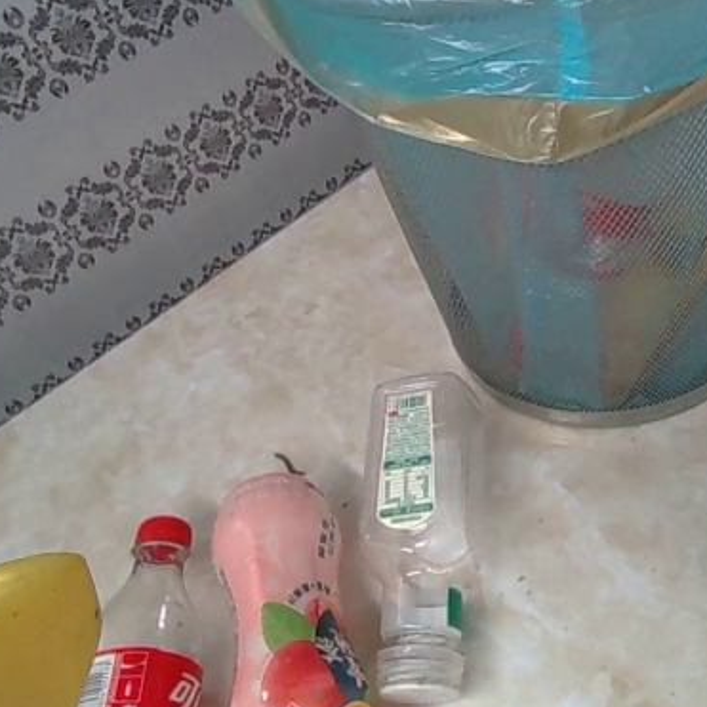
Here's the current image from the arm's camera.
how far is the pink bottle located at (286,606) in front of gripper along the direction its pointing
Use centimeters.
18.4 centimeters.
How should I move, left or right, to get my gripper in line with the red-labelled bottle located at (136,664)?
Left.
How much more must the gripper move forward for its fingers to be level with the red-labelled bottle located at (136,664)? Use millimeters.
172 millimeters.
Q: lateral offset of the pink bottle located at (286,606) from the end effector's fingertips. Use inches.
3.2 inches to the left.
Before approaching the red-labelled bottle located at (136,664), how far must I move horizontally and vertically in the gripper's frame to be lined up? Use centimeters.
15.2 centimeters to the left, 22.8 centimeters down.
